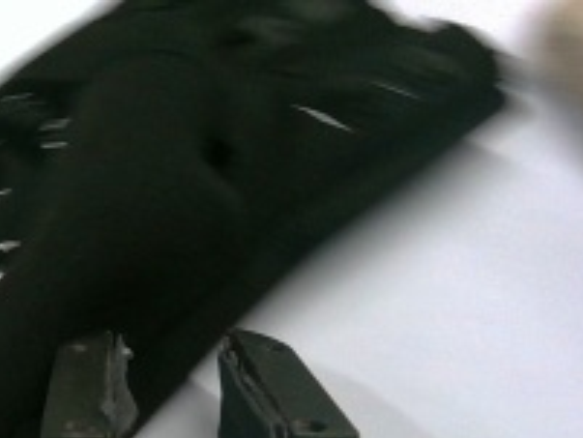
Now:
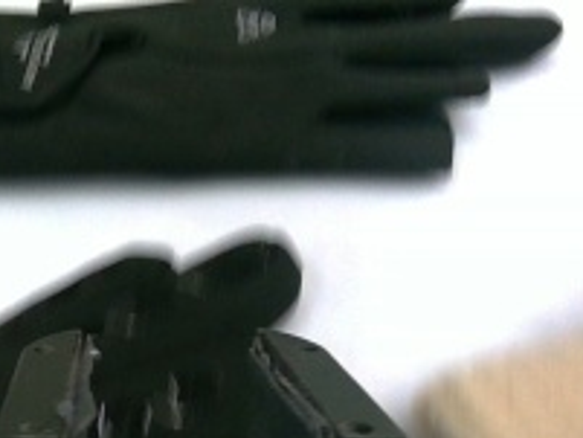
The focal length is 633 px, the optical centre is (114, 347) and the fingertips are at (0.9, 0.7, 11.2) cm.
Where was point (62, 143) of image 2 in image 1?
out of view
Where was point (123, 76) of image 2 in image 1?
out of view
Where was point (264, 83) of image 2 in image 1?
out of view
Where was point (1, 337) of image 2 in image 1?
[112, 23]
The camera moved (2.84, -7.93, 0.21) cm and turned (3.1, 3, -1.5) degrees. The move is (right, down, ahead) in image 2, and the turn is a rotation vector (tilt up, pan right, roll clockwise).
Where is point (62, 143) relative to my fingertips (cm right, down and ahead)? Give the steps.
In image 1: out of view, so can't triangulate
Estimated depth ≈ 21.6 cm
Right of the camera = (x - centre x) × depth / focal length = (62 - 114) × 21.6 / 633 = -1.8 cm
Down from the camera = (y - centre y) × depth / focal length = (143 - 347) × 21.6 / 633 = -7.0 cm
From the fingertips = (right, down, depth) - fingertips = (-1.8, -7.0, 21.6) - (0.9, 0.7, 11.2) = (-2.7, -7.7, 10.4) cm
Between the fingers? no
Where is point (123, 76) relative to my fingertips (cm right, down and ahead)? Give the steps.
In image 1: out of view, so can't triangulate
Estimated depth ≈ 23.0 cm
Right of the camera = (x - centre x) × depth / focal length = (123 - 114) × 23.0 / 633 = 0.3 cm
Down from the camera = (y - centre y) × depth / focal length = (76 - 347) × 23.0 / 633 = -9.8 cm
From the fingertips = (right, down, depth) - fingertips = (0.3, -9.8, 23.0) - (0.9, 0.7, 11.2) = (-0.6, -10.5, 11.8) cm
Between the fingers? no
